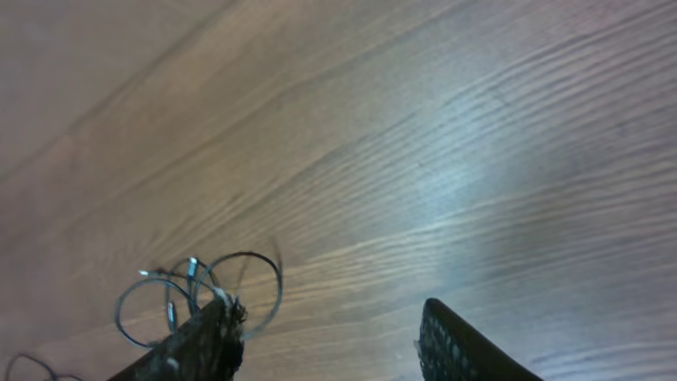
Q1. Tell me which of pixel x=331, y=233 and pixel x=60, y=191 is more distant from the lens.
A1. pixel x=60, y=191

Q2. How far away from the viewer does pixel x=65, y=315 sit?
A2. 685 mm

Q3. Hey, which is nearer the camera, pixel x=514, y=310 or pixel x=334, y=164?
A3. pixel x=514, y=310

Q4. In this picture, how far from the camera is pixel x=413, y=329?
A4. 399 mm

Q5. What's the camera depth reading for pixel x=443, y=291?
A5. 383 mm

